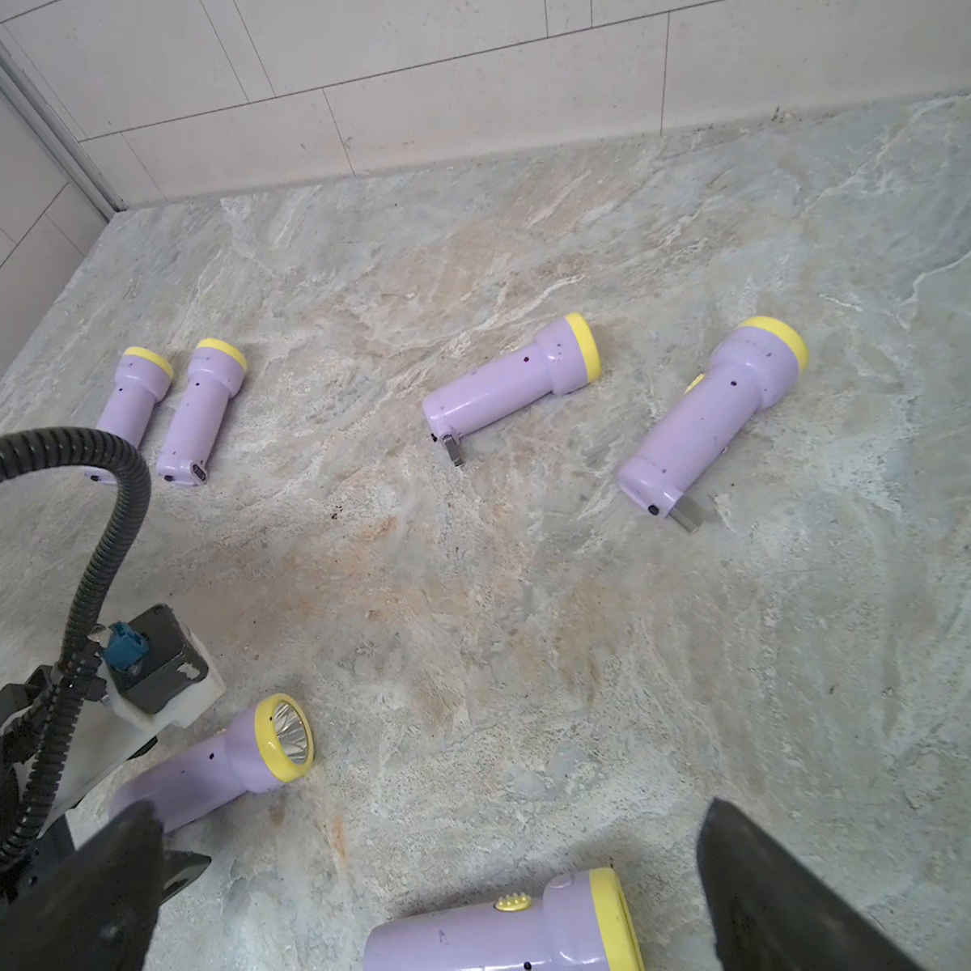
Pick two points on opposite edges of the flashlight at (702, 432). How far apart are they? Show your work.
Physical size ≈ 12.8 cm
Edge pixels: (649, 512), (778, 320)
Size in pixels = √((778 - 649)² + (512 - 320)²) = 231 px
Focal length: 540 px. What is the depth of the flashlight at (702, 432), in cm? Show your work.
Depth = focal length × physical size / size in pixels = 540 × 12.8 / 231 = 29.9 cm
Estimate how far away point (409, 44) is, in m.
0.509
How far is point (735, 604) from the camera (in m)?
0.297
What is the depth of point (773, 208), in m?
0.412
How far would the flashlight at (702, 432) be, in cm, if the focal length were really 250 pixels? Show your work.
Depth = focal length × physical size / size in pixels = 250 × 12.8 / 231 = 13.9 cm
